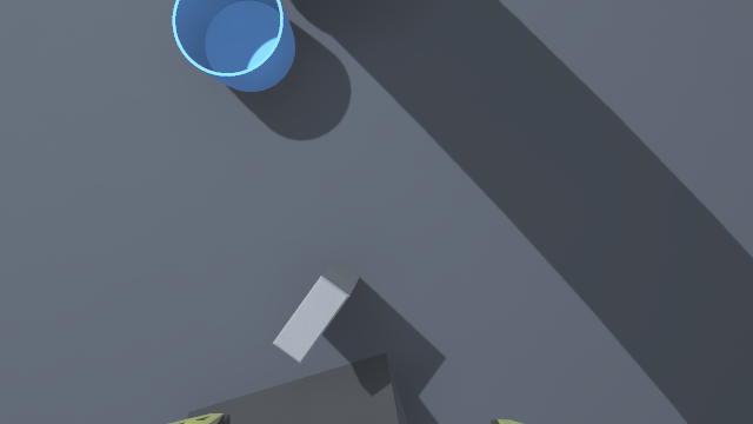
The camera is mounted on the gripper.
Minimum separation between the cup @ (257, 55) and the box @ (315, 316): 95mm
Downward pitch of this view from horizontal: 88°
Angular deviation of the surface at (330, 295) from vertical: 90°
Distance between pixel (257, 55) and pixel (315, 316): 143mm
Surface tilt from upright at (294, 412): 23°
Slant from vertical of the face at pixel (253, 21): 90°
